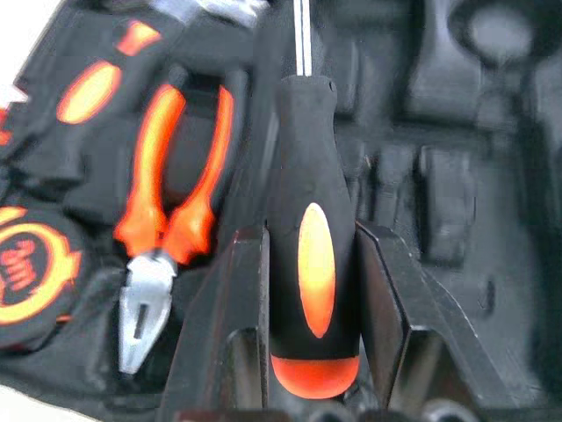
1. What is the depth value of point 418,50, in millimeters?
178 mm
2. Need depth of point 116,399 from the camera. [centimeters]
12.9 cm
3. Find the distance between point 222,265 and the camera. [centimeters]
7.2 cm
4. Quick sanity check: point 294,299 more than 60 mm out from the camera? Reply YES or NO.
YES
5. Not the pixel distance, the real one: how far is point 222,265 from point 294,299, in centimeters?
1.8 cm
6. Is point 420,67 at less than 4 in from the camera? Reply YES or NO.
NO
